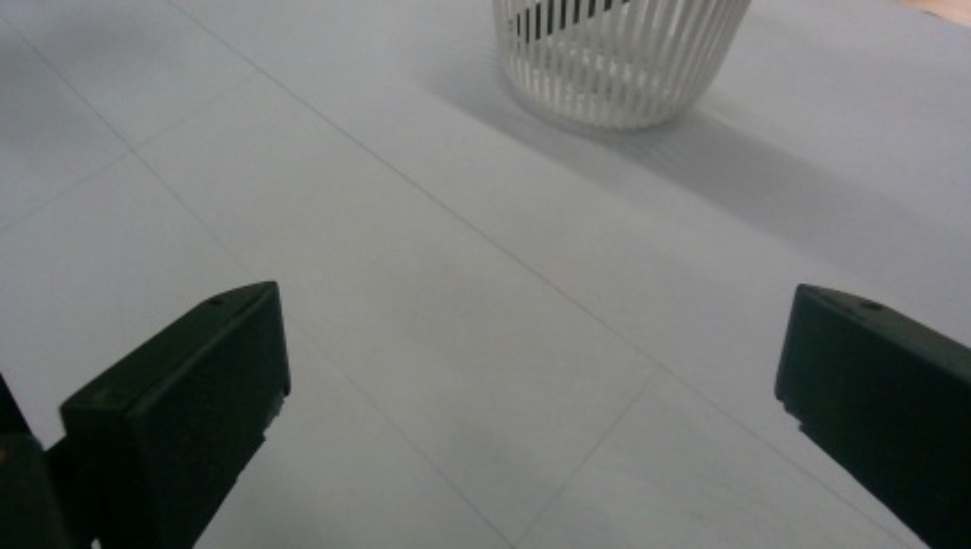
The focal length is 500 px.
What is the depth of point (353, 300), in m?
0.233
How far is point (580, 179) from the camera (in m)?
0.261
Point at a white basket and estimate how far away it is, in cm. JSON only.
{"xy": [612, 60], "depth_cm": 23.4}
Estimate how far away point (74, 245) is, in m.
0.261
